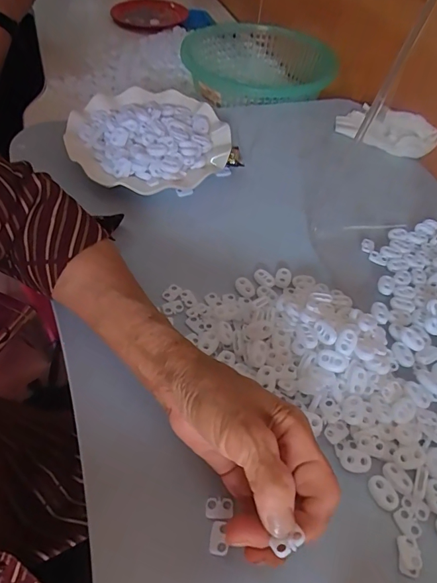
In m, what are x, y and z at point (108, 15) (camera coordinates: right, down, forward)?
(-0.248, -0.624, 0.932)

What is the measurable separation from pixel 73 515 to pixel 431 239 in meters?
0.461

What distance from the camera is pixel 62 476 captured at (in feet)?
1.378

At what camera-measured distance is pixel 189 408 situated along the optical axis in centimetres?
24.5

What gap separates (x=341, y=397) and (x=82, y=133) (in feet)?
1.286

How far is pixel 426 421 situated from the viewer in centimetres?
30.3

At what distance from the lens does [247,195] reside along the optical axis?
1.635 ft

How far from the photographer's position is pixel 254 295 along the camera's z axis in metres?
0.379

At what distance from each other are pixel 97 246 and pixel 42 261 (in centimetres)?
4.3

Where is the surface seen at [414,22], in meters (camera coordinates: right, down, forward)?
(0.247, -0.340, 0.521)

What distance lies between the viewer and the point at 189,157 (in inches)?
18.34

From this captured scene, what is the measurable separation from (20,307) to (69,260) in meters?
0.729

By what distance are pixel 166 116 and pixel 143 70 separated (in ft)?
1.052

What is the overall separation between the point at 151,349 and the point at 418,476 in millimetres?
206

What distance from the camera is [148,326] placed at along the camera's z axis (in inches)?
10.98

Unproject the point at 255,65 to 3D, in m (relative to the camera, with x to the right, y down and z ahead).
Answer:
(0.074, -0.446, 0.813)

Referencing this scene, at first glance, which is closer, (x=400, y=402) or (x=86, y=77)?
(x=400, y=402)

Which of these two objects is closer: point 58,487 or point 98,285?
point 98,285

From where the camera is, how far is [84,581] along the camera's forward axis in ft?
1.276

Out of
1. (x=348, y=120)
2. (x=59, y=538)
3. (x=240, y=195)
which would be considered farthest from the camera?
(x=348, y=120)

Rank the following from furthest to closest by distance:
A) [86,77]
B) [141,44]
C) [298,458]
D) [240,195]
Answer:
1. [141,44]
2. [86,77]
3. [240,195]
4. [298,458]

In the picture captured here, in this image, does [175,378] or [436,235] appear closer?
[175,378]

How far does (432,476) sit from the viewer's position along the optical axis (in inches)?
11.37
